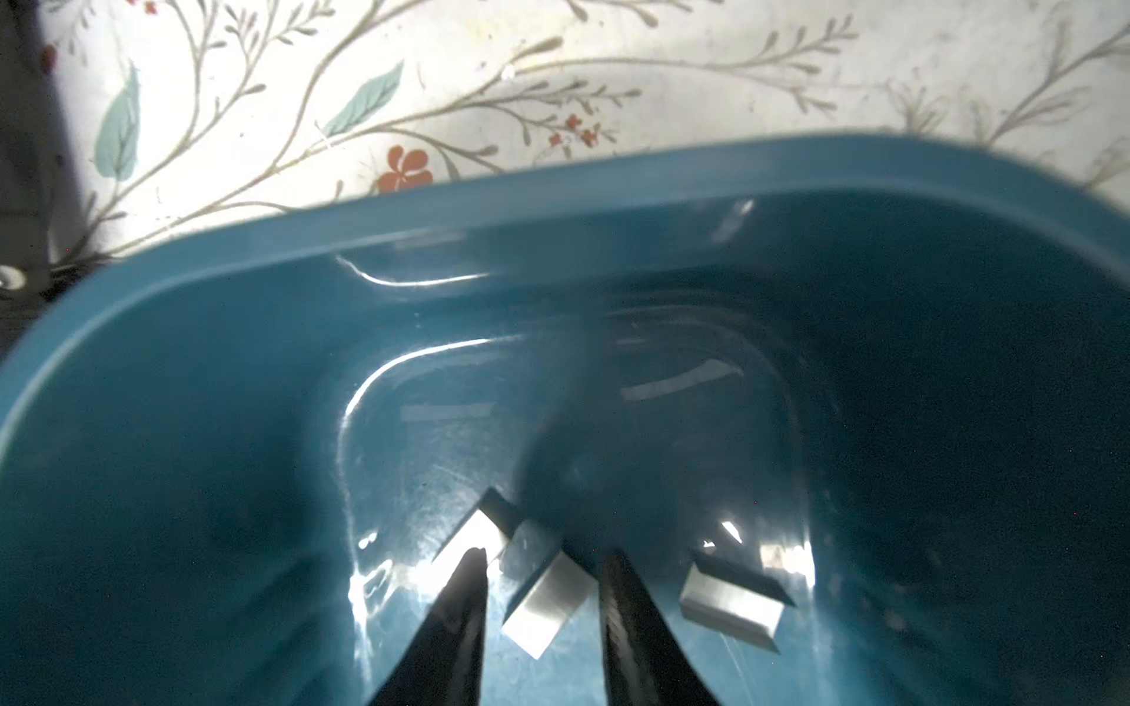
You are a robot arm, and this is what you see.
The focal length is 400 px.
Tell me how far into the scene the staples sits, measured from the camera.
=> Around 10.8 cm
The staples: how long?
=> Around 2.7 cm
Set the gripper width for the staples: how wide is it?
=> Around 1.3 cm
